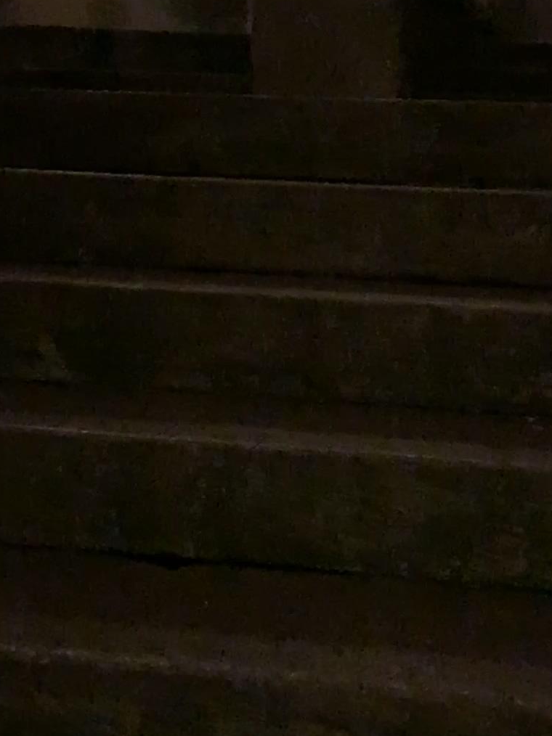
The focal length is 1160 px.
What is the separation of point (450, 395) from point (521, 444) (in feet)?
0.80

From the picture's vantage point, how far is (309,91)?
3828mm

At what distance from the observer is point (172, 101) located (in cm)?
256

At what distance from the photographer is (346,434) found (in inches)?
62.2

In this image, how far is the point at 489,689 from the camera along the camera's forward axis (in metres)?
1.19

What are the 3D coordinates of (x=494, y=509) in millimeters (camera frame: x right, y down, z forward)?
(277, 181, 1454)

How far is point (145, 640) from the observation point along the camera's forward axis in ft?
4.22

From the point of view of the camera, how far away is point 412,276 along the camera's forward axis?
196cm

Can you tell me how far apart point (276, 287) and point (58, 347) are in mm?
366

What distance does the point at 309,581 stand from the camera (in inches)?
58.1

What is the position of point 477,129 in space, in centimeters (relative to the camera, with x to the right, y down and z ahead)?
(41, -49, 233)

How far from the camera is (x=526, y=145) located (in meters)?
2.27

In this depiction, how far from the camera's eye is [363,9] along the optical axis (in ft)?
12.5

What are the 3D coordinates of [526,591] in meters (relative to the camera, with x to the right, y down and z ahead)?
(0.32, 0.28, 1.44)

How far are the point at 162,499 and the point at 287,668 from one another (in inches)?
15.1
